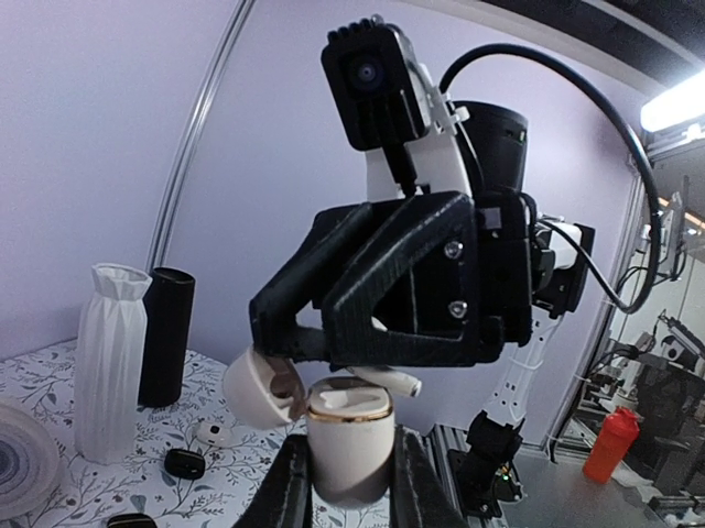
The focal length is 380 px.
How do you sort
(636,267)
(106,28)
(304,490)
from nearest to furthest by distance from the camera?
(304,490) < (106,28) < (636,267)

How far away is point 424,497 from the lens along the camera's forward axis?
64mm

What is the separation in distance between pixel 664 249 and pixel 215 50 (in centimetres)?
112.0

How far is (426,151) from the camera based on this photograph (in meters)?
0.16

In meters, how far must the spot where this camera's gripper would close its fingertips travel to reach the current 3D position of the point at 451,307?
0.06

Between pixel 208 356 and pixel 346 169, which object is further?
pixel 208 356

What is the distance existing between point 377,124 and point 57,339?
2.357ft

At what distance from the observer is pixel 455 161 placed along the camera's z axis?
161mm

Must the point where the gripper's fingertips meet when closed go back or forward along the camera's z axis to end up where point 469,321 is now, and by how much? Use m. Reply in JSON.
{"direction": "forward", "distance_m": 0.036}

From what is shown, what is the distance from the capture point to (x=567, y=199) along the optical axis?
72.1cm

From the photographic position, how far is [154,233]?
80.5cm

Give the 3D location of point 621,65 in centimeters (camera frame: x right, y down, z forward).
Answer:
(148.7, -105.9, 148.7)

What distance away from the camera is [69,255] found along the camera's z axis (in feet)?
1.79

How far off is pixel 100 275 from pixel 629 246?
967 millimetres

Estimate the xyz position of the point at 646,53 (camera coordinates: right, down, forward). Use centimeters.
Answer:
(169.0, -117.4, 144.9)

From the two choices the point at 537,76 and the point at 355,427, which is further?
the point at 537,76

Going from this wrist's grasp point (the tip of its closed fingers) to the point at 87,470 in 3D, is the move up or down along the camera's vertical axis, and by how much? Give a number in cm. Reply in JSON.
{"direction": "down", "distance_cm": 19.7}

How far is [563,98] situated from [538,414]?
2.398 ft

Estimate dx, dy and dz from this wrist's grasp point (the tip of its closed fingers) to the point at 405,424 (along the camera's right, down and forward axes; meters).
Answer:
(0.128, 0.321, 0.696)

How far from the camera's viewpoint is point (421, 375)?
2.573ft

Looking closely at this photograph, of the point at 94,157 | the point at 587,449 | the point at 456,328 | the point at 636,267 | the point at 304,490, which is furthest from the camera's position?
the point at 587,449

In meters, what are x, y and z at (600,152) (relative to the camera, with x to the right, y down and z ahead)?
(0.575, -0.245, 0.704)

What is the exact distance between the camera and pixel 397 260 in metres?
0.10

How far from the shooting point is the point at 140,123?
0.63 metres

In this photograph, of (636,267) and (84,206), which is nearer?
(84,206)

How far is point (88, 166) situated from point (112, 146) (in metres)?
0.07

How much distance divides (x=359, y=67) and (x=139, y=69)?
0.64 meters
